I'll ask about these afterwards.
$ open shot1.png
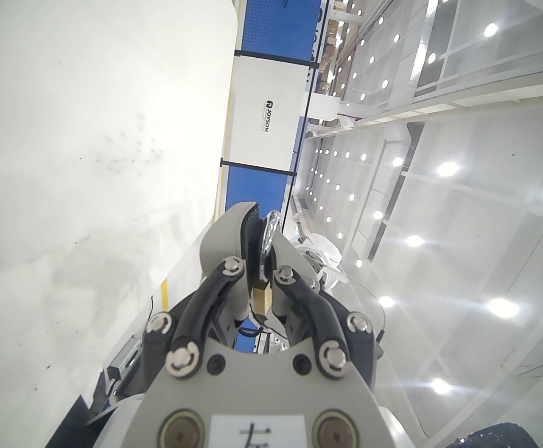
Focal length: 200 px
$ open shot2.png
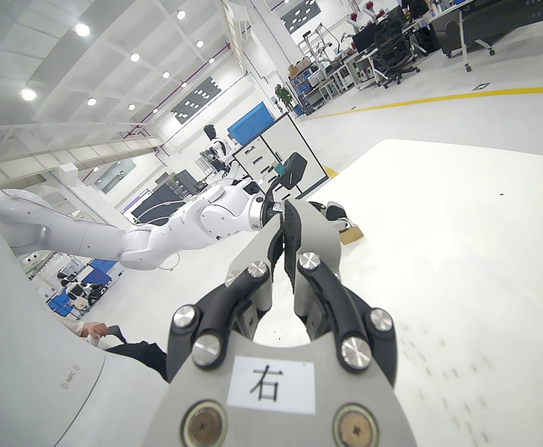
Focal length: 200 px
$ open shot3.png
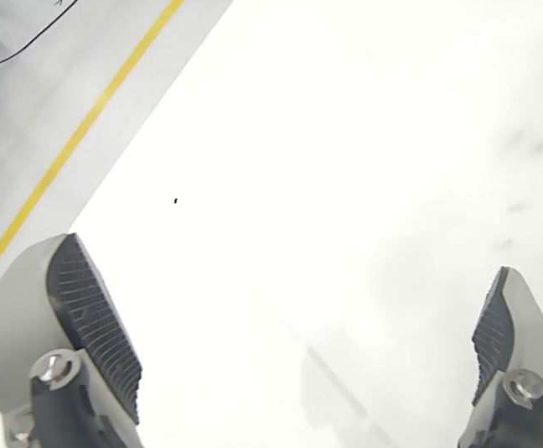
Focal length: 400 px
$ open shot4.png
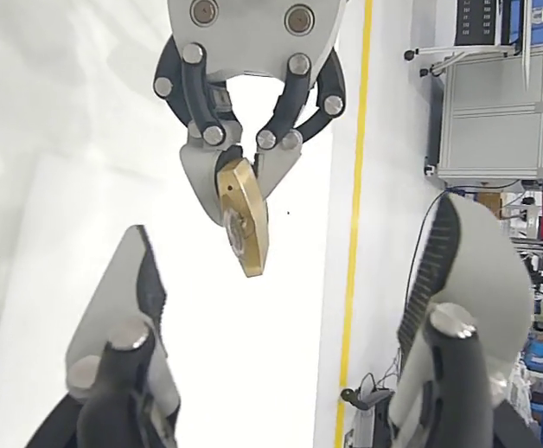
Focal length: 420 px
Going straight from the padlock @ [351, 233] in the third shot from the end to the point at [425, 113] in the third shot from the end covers 254 centimetres.
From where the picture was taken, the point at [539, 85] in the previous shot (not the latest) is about 21 centimetres away.
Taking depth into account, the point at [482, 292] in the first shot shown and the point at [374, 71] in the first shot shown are 1065 centimetres apart.
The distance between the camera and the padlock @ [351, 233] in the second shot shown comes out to 40 centimetres.
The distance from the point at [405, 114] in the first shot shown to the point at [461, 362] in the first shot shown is 913 centimetres.
